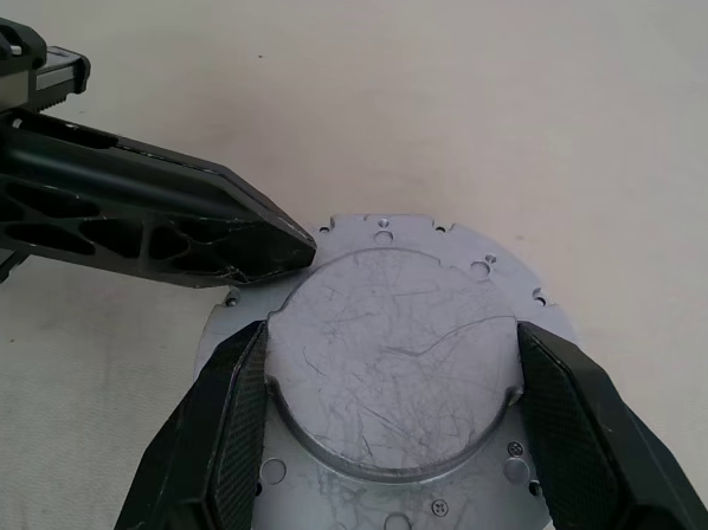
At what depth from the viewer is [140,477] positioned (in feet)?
0.208

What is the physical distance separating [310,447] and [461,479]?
0.028 meters

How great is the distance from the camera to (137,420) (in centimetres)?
12.4

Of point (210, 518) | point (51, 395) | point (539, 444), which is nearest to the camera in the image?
point (210, 518)

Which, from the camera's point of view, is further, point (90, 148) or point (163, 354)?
point (163, 354)

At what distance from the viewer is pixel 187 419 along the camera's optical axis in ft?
0.229

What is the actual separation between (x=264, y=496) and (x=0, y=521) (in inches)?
3.00

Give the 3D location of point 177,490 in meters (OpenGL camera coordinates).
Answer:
(-0.023, -0.029, -0.060)

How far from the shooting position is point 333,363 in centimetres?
9.5

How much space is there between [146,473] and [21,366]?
0.304 ft

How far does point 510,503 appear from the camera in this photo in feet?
0.280

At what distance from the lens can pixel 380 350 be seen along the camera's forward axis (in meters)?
0.096

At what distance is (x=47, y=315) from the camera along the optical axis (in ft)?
0.448

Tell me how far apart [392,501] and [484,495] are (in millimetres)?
17

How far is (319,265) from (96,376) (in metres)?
0.073

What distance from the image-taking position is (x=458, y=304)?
102 mm

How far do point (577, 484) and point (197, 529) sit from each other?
2.23 inches

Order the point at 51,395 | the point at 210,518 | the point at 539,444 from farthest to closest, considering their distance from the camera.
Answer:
the point at 51,395 → the point at 539,444 → the point at 210,518

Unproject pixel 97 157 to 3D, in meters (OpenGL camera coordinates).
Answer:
(-0.050, 0.021, -0.090)

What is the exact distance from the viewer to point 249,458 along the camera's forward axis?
8.0 cm

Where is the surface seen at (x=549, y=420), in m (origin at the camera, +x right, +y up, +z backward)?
(0.035, -0.028, -0.084)

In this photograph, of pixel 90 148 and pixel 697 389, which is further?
pixel 697 389

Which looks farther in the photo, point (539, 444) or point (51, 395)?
point (51, 395)
